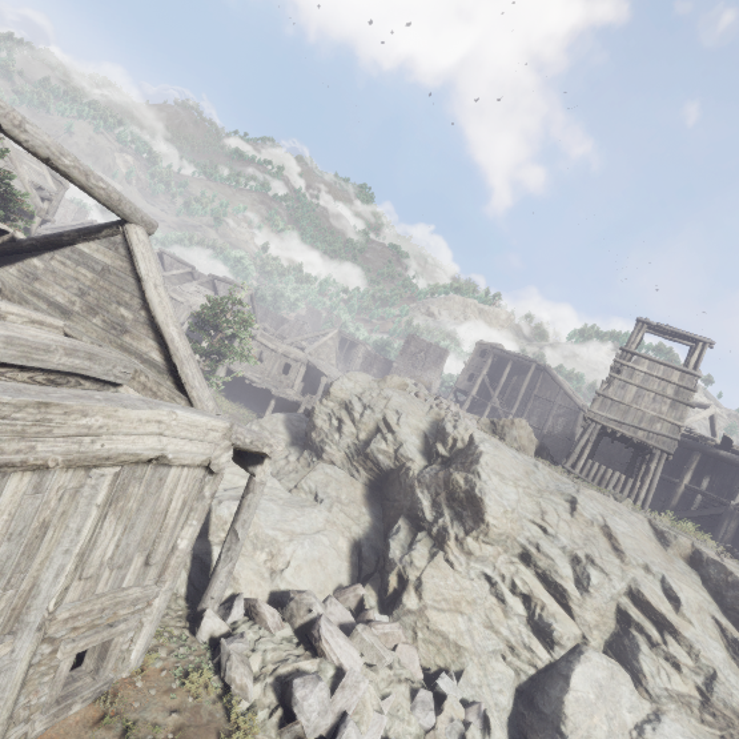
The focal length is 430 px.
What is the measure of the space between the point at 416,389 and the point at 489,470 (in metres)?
8.63

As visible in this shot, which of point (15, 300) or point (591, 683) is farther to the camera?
point (591, 683)

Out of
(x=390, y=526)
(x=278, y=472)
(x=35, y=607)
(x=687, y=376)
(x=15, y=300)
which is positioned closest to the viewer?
(x=35, y=607)

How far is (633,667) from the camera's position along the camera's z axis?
10838mm

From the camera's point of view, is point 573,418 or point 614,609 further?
point 573,418

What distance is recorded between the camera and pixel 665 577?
11.8 metres

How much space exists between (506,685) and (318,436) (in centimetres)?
1017

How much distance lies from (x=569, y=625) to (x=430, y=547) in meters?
3.93

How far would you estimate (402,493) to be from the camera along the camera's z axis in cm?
1474

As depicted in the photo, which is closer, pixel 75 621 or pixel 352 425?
pixel 75 621

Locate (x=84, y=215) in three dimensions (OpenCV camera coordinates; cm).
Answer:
(-5041, -2742, 7556)

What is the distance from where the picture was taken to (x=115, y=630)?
22.9 feet

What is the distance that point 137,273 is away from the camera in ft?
28.8

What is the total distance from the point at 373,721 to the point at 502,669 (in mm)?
4136

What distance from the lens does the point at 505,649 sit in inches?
438

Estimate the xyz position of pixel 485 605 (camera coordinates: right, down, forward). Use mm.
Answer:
(3111, 6289, 11586)

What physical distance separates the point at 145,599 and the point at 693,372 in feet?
71.8

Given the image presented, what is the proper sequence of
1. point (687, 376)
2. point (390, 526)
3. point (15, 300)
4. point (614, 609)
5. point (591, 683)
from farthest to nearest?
point (687, 376), point (390, 526), point (614, 609), point (591, 683), point (15, 300)

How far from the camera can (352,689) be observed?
853cm

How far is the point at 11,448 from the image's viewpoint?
4.41m

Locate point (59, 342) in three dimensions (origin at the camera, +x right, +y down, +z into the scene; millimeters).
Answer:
(-4907, -428, 6845)

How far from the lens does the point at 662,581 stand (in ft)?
38.9

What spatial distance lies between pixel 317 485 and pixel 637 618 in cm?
1038
